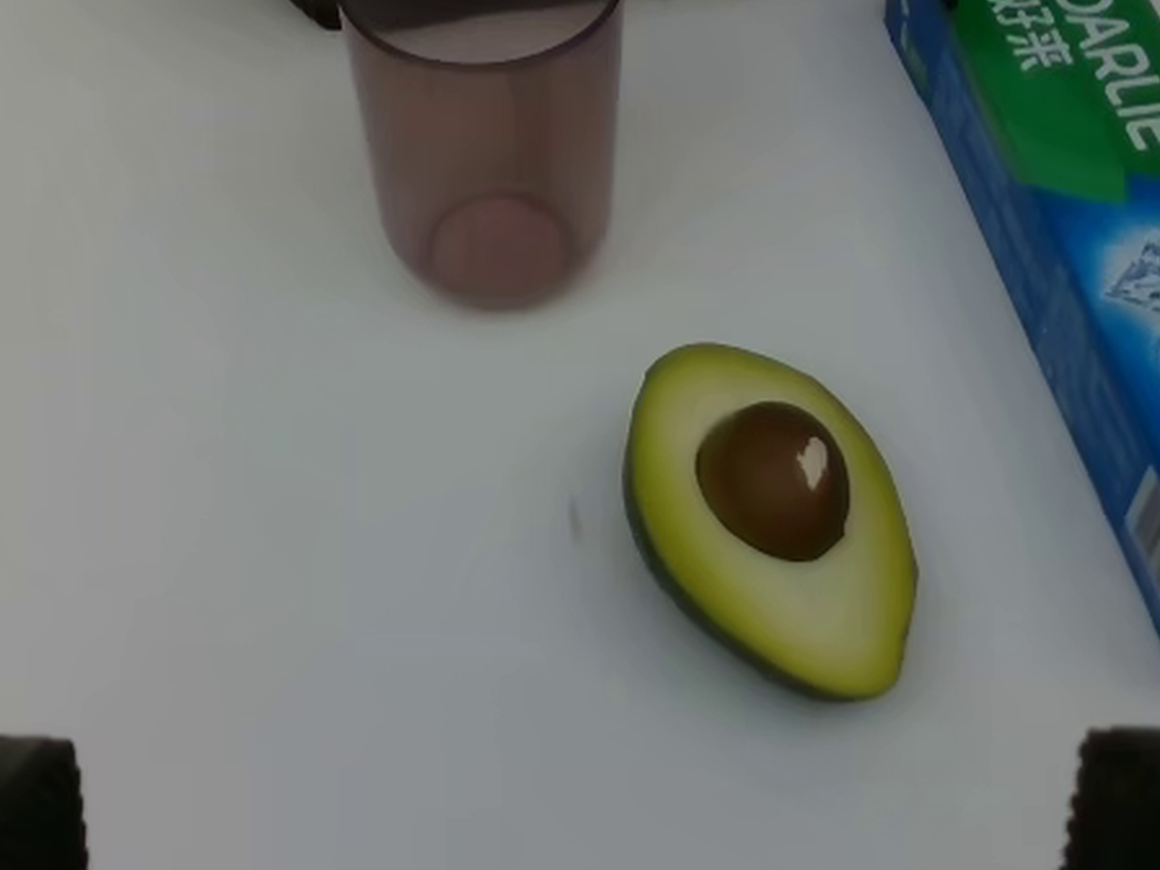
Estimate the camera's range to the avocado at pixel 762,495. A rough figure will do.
14 inches
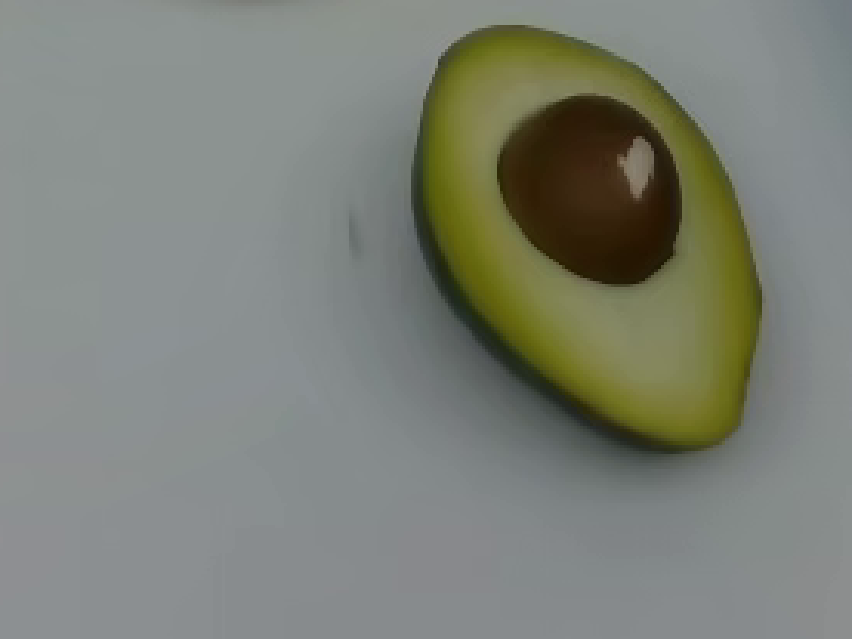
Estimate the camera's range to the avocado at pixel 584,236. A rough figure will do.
14 inches
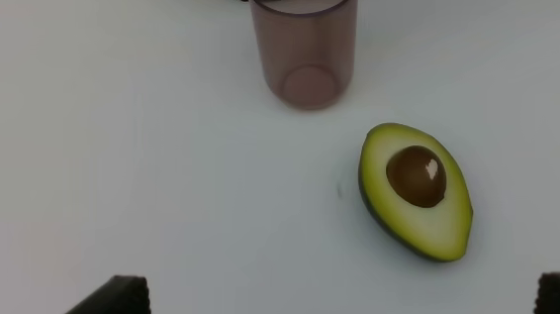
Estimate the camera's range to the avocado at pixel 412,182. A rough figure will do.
14 inches
